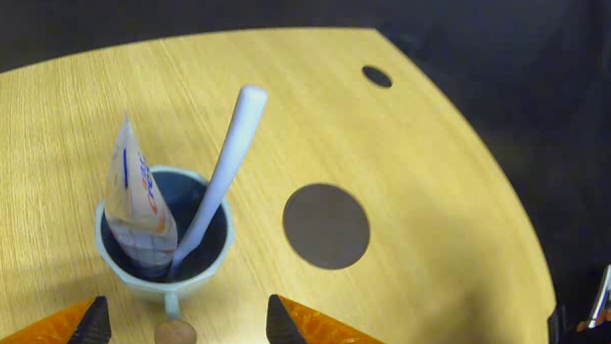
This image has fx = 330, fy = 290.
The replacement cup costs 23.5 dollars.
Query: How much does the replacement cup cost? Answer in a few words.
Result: 23.5 dollars
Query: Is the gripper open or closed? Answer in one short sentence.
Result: The gripper is open.
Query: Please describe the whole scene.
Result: A pale wooden table with a curved edge stands against a dark background. On it is a cup containing a white tube with printed lettering and a long pale stick-like item, and there is a dark round disc on the tabletop beside it. Orange and black gripper fingers show at the bottom of the view.
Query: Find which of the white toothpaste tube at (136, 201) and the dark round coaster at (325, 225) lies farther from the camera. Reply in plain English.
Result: My answer is the dark round coaster.
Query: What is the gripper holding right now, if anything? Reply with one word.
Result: Nothing
